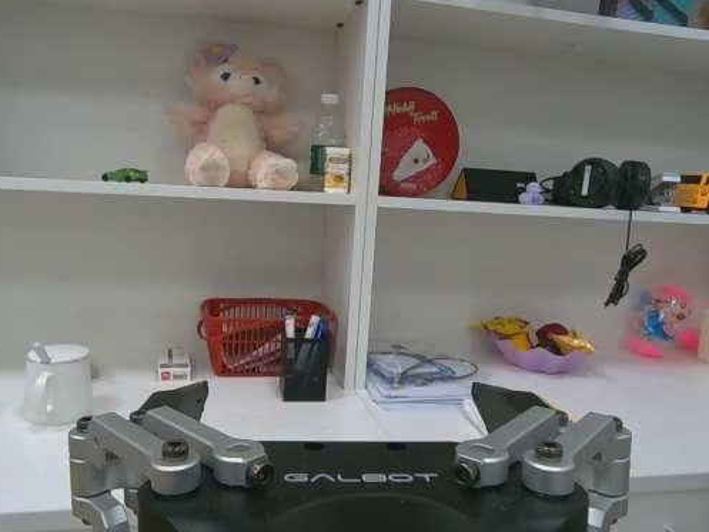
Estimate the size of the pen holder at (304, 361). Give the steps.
True size ≈ 10.0 cm
Opposite edges: (302, 399), (306, 340)
Size in pixels = sqrt((306 - 302)^2 + (399 - 340)^2) = 59 px
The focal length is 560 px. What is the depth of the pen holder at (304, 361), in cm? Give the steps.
Distance = focal length * true size / size in pixels = 560 * 10.0 / 59 = 94.9 cm
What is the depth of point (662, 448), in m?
0.82
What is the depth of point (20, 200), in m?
1.06
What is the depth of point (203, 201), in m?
1.12
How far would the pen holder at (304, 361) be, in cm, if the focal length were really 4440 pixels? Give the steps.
Distance = focal length * true size / size in pixels = 4440 * 10.0 / 59 = 752.5 cm
